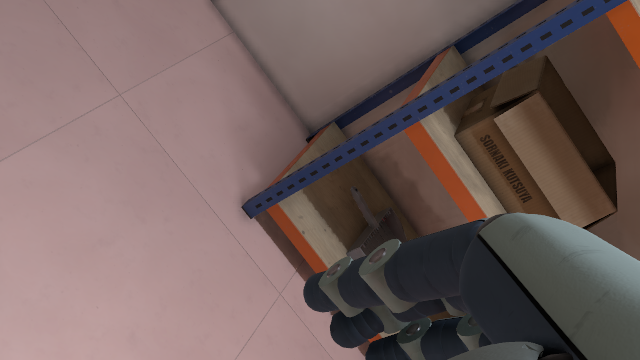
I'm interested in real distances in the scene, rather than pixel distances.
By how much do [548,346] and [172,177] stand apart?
136.9 cm

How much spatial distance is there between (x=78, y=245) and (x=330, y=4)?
92.5cm

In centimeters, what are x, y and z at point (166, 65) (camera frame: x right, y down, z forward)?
(-38.6, -28.8, 154.4)

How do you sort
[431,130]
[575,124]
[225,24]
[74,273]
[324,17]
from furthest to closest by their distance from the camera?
[225,24]
[324,17]
[575,124]
[431,130]
[74,273]

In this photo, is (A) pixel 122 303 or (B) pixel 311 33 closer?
(A) pixel 122 303

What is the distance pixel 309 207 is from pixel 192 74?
0.463 m

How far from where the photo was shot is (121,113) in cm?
137.0

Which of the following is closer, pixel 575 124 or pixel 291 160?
pixel 575 124

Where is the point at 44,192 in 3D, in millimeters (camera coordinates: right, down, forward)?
(-517, 23, 1152)

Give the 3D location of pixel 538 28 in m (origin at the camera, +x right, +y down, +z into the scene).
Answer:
(0.380, -0.264, 1.069)

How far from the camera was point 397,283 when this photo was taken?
14.3 centimetres

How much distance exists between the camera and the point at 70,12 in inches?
54.57

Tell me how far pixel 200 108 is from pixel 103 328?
64.3 cm

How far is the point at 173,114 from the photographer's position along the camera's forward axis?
1489 millimetres

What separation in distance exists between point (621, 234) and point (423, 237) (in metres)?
1.722

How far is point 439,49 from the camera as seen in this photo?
5.297 ft

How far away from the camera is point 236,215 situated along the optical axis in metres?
1.501

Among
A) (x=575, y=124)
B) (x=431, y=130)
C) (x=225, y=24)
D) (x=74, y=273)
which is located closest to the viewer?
(x=74, y=273)

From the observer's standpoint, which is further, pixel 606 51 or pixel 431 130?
pixel 606 51

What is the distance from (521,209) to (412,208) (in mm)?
550

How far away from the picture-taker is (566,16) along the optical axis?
104.3 cm

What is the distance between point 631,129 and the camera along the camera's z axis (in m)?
1.528

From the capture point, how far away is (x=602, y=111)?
1.534 m
